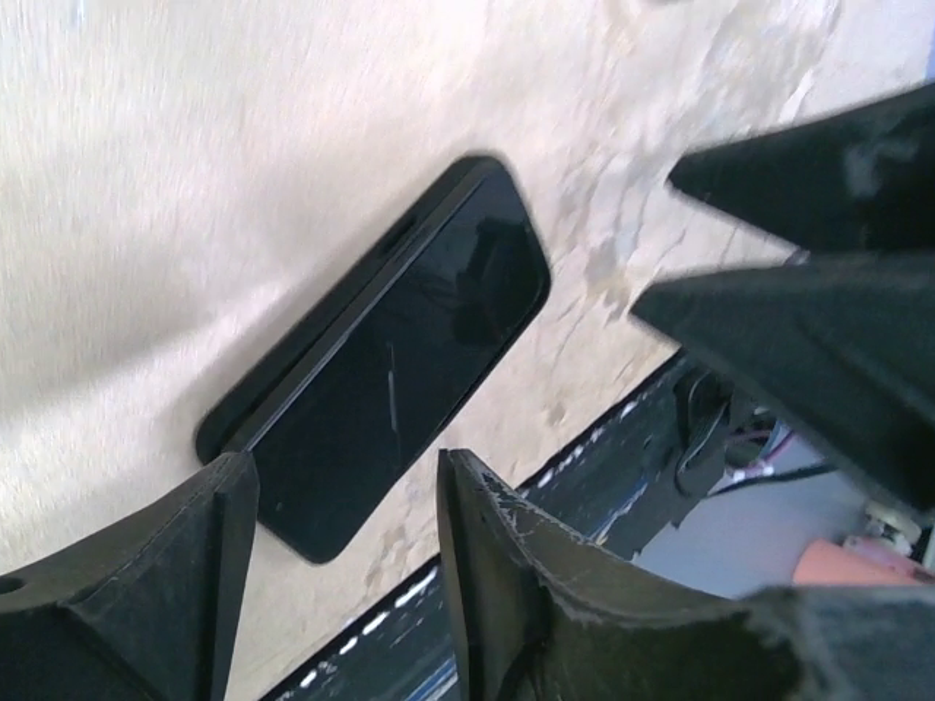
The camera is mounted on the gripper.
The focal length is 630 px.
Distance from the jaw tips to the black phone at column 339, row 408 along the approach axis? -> Approximately 5.6 centimeters.
